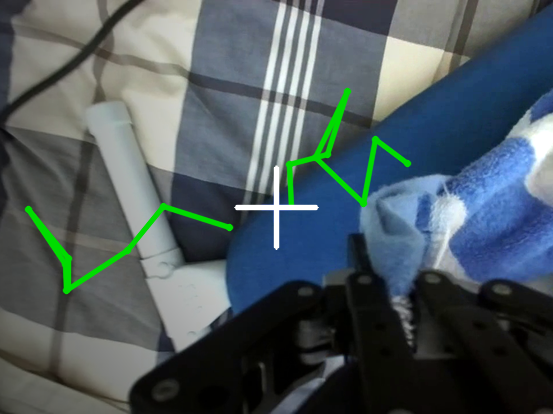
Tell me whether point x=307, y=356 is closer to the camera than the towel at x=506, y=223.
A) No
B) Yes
B)
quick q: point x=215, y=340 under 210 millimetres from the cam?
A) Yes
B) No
A)
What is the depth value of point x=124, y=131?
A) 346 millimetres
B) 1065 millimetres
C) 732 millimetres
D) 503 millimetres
A)
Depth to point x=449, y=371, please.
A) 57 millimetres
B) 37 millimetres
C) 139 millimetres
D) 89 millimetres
D)
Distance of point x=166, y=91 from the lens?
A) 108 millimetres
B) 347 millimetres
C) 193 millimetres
B)
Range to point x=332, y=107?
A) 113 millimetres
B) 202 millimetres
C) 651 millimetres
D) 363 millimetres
D)
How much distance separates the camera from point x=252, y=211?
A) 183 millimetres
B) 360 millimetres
B)
